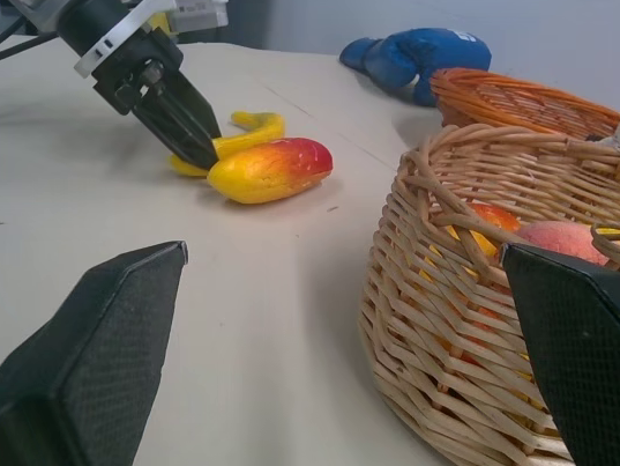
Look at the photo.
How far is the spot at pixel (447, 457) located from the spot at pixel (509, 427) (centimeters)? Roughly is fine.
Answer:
4
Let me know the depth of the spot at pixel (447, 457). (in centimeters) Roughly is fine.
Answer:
19
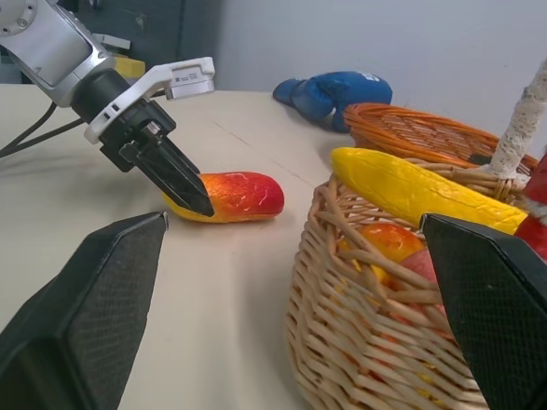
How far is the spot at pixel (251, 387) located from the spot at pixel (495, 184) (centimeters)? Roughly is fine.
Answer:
25
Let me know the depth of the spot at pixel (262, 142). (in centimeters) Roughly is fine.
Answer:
58
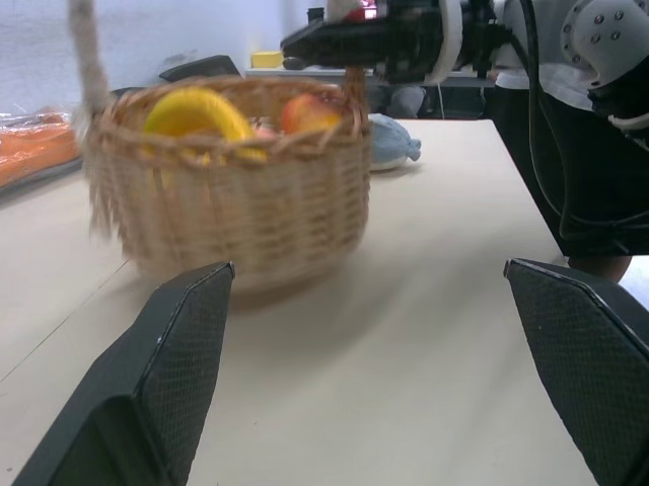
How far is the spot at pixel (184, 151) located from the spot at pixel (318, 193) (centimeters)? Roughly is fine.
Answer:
8
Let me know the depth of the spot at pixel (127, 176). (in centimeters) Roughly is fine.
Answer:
22
